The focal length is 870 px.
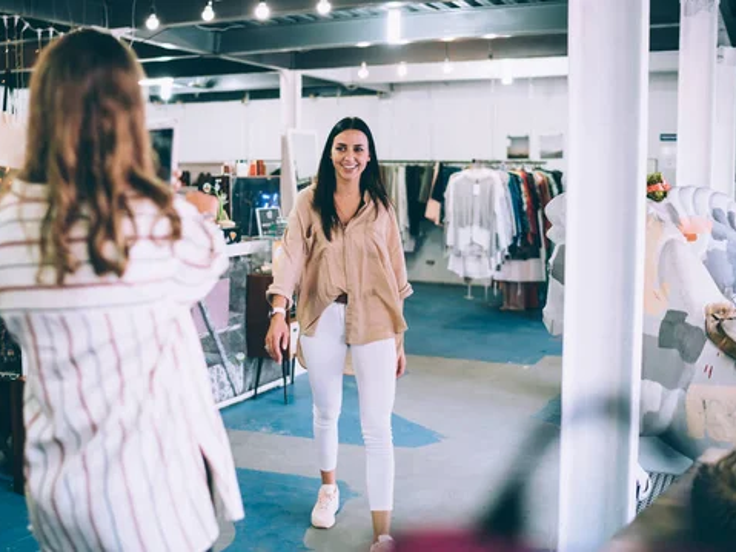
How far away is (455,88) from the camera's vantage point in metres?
12.0

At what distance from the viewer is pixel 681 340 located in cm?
385

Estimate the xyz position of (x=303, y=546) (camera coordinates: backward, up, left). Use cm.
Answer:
(-330, -103, 25)

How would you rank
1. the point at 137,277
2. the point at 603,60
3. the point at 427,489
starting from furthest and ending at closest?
the point at 427,489 → the point at 603,60 → the point at 137,277

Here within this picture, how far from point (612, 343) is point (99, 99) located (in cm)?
180

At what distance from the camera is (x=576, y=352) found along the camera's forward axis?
8.85 ft

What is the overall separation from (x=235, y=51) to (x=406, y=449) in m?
5.15

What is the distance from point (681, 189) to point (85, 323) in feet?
12.3

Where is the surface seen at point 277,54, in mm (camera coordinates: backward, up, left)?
(-9379, 2393, 981)

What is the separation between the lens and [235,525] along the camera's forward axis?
3.52 meters

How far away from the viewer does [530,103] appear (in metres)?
11.5

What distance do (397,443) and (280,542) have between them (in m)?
1.40

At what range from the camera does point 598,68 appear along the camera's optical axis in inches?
101

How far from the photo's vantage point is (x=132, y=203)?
4.61 feet

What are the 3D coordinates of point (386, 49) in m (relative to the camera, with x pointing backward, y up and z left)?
(-9.53, 2.47, -0.20)

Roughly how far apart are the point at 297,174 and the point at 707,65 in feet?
10.6

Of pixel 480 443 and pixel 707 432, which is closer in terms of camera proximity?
pixel 707 432

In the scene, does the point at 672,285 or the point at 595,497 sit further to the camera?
the point at 672,285

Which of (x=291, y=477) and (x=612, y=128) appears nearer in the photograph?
(x=612, y=128)

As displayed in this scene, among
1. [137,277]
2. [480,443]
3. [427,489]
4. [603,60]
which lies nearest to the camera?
[137,277]

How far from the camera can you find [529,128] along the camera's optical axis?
1151cm

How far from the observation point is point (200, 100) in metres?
14.3

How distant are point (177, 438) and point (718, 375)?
2.79 m
